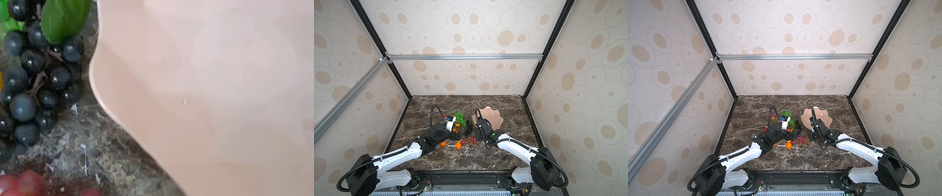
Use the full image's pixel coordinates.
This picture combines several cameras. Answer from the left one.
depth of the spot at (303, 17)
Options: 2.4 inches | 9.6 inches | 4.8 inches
9.6 inches
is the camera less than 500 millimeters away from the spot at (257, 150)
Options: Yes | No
Yes
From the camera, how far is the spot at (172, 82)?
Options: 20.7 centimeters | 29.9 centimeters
20.7 centimeters
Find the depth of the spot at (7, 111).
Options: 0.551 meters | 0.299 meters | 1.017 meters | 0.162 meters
0.162 meters
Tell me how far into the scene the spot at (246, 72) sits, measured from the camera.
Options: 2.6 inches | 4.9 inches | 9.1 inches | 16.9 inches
9.1 inches
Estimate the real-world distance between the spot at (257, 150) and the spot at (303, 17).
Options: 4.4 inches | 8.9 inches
4.4 inches
